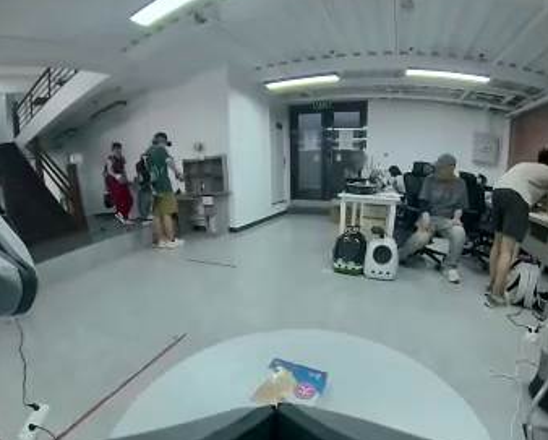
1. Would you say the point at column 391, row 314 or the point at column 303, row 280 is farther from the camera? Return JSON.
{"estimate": "point at column 303, row 280"}
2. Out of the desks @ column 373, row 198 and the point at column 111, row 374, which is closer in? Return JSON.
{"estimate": "point at column 111, row 374"}
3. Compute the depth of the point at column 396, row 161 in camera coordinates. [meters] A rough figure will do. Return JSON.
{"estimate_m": 4.7}
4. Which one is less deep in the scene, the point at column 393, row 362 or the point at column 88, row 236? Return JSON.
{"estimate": "point at column 393, row 362"}
